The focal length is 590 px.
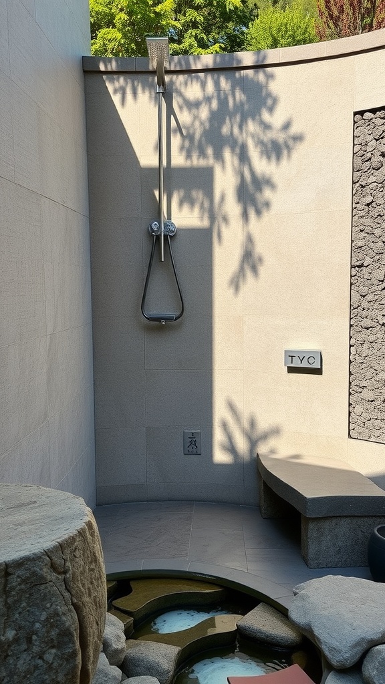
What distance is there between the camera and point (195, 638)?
223cm

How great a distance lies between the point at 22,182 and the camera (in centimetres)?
219

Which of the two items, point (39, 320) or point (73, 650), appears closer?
point (73, 650)

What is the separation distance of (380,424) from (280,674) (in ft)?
5.05

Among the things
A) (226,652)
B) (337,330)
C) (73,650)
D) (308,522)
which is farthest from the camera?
(337,330)

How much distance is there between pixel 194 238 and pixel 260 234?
1.28ft

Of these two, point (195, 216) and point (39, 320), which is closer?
point (39, 320)

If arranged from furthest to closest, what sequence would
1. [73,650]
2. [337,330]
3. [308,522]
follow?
[337,330]
[308,522]
[73,650]

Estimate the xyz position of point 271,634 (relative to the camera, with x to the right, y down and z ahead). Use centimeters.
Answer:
(30, 109, 221)

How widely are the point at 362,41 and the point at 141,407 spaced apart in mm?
2344

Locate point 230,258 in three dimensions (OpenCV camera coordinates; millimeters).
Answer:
(228, -499, 3518)

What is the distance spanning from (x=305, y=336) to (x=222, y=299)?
0.54m

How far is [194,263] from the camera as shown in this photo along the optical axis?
355 centimetres

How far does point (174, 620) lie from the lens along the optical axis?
2391mm

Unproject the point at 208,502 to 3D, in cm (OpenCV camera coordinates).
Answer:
(10, 99, 365)

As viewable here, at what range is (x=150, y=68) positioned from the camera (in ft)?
11.2

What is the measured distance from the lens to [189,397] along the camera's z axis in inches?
142

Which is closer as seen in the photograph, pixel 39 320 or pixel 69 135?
pixel 39 320

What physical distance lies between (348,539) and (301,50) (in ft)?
8.39

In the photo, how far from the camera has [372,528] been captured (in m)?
2.75

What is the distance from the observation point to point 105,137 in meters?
3.47

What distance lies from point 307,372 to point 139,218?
134cm

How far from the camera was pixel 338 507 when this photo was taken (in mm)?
2691
